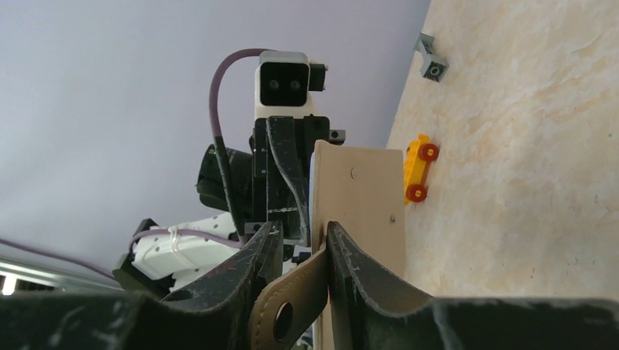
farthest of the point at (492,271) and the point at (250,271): point at (492,271)
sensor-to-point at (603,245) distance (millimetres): 231
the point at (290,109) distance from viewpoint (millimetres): 305
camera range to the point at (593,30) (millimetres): 291
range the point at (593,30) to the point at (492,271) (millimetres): 233
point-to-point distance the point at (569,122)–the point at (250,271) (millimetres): 318
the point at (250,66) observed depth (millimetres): 759
